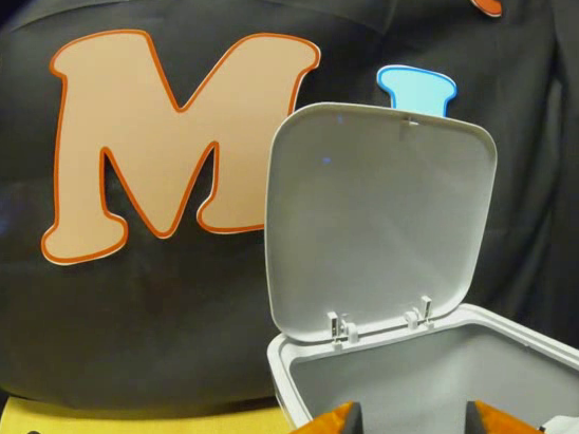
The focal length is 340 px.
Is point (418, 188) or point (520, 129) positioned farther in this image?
point (520, 129)

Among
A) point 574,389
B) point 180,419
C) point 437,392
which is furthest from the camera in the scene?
point 180,419

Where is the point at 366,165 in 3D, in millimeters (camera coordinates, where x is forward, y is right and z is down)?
(214, 48, -39)

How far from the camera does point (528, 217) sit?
505 mm

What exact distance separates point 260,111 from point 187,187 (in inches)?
4.88

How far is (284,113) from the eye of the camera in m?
0.387

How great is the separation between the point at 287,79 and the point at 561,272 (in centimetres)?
65.4

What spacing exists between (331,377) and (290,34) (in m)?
0.421

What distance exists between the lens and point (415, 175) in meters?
0.223

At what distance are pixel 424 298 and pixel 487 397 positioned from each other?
130 millimetres

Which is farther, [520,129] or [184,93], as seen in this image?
[520,129]

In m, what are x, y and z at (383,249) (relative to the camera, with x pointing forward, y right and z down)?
(0.236, 0.067, 0.027)

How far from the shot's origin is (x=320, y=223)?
222 millimetres

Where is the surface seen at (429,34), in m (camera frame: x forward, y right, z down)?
(0.432, 0.182, -0.337)

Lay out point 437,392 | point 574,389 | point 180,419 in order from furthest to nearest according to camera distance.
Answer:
point 180,419
point 437,392
point 574,389

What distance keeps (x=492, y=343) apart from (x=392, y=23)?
489 mm

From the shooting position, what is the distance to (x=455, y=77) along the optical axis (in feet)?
1.488

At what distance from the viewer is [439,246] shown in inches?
9.60

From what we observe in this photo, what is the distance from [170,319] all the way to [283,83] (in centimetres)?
34.2

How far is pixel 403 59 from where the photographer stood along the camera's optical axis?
43.3 centimetres

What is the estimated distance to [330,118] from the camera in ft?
0.656

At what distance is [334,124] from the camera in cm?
20.1
